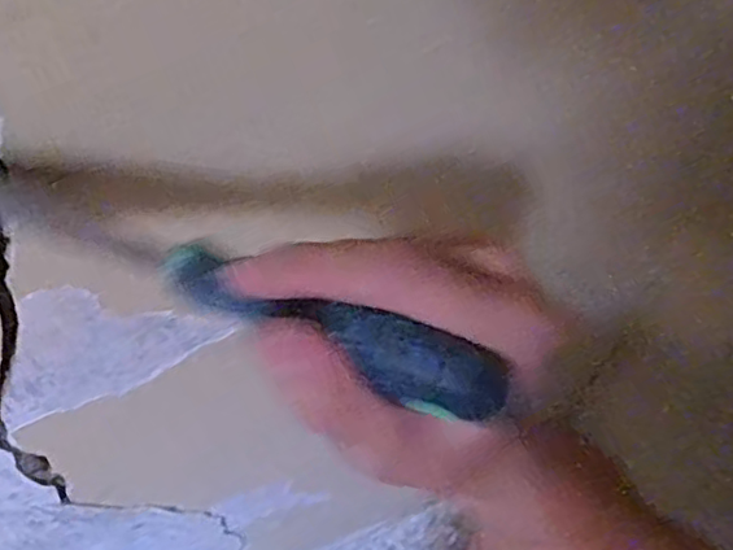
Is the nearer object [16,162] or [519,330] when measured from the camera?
[519,330]

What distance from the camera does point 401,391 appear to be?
0.692ft

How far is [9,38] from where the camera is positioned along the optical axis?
0.221 meters

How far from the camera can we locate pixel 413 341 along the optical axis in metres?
0.209

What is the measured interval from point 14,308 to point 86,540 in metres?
0.323

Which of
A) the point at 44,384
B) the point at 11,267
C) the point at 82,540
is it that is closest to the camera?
the point at 11,267

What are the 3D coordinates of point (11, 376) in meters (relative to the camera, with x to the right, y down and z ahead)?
(-0.175, 0.050, 0.364)

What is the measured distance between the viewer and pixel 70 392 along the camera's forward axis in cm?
39.4

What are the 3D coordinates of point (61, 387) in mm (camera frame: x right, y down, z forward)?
(-159, 59, 386)

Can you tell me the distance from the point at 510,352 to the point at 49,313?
0.727ft

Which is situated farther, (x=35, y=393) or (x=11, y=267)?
(x=35, y=393)

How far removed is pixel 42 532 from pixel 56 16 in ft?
1.405

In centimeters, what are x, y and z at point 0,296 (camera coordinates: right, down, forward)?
(-15.4, 0.9, 31.2)

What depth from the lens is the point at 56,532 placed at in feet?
1.774

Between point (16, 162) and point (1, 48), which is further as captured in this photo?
point (16, 162)

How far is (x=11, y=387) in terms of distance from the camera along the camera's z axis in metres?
0.371

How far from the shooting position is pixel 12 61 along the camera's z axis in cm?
22.7

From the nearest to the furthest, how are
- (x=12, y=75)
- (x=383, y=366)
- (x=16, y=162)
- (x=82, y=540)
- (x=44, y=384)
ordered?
(x=383, y=366) → (x=12, y=75) → (x=16, y=162) → (x=44, y=384) → (x=82, y=540)

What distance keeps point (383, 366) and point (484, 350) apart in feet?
0.095

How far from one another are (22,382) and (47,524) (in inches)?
8.24

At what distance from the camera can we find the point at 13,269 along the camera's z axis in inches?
12.03

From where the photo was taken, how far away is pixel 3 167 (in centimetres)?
26.1

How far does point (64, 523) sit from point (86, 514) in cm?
1.6
